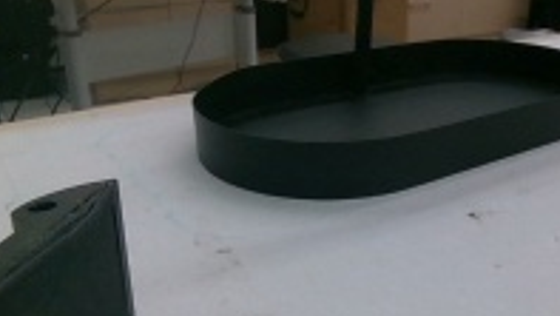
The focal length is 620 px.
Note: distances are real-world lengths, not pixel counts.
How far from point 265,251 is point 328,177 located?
60mm

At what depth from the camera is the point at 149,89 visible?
1817mm

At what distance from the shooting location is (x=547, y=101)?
1.199 ft

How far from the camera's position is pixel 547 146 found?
390mm

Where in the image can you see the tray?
[405, 118]

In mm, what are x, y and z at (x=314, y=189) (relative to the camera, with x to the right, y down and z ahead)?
(18, 16, 318)

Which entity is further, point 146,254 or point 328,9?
point 328,9

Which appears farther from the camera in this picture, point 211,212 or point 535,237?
point 211,212

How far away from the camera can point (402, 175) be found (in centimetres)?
32.4

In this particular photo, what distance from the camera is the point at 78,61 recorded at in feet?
5.25

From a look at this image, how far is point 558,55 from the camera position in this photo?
18.85 inches

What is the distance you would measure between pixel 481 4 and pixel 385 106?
2213mm

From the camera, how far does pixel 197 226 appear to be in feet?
0.97

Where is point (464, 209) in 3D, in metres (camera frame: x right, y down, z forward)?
(0.094, 0.026, 0.306)

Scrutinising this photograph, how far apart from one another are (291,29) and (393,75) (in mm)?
1637

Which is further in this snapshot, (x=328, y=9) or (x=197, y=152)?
(x=328, y=9)

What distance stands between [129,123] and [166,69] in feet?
4.65

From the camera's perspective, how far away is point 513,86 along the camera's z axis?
499 mm
